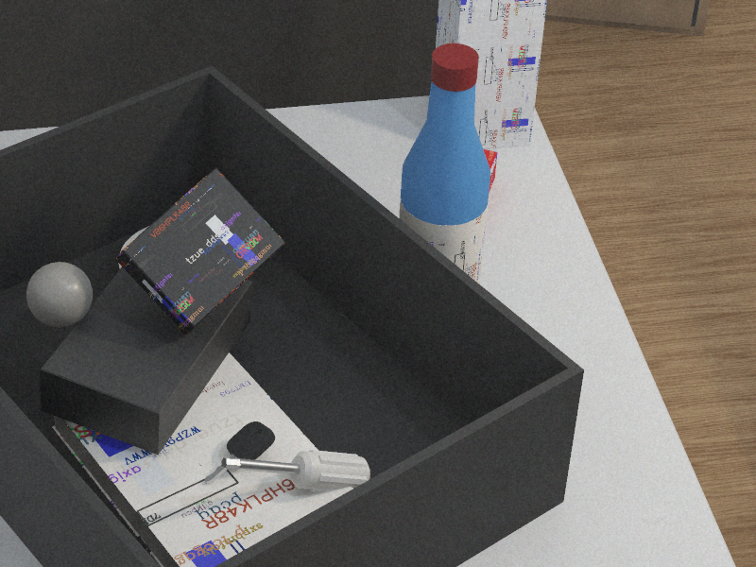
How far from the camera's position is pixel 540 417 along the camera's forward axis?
3.681 feet

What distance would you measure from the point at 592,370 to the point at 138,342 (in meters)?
0.325

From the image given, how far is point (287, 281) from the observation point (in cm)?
135.4

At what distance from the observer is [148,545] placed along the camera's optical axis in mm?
1155

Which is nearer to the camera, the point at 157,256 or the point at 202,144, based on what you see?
the point at 157,256

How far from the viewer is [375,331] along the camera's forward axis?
1301 mm

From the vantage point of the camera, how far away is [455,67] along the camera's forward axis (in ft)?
3.835

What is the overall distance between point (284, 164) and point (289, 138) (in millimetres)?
27

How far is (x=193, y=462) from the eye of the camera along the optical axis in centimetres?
117.9

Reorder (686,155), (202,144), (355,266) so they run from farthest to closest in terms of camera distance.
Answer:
(686,155)
(202,144)
(355,266)

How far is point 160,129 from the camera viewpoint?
4.417 ft

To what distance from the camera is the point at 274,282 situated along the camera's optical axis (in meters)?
1.352

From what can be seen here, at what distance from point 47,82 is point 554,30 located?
3.981 ft

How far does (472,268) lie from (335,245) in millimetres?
100

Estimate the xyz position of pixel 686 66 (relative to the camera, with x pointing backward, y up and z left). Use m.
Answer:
(-2.655, 0.314, -0.446)

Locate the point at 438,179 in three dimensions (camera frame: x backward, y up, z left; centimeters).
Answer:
(-121.3, 6.9, -4.0)

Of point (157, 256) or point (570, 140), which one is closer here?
point (157, 256)

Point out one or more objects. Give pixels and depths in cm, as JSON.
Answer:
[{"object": "box", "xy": [138, 364], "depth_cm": 118.6}]
